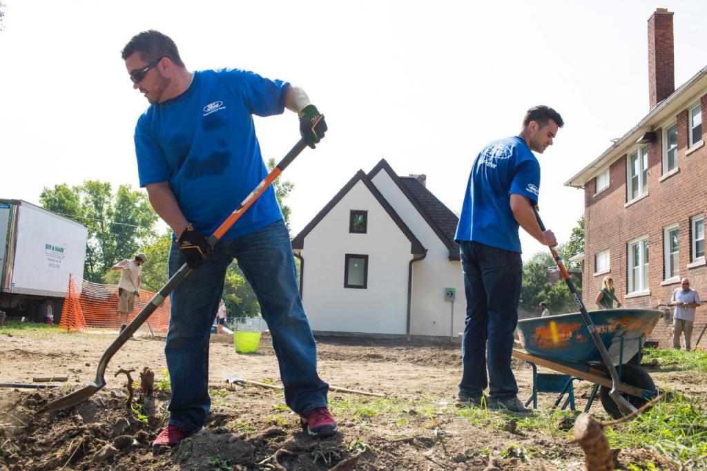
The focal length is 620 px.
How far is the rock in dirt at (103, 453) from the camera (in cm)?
292.8
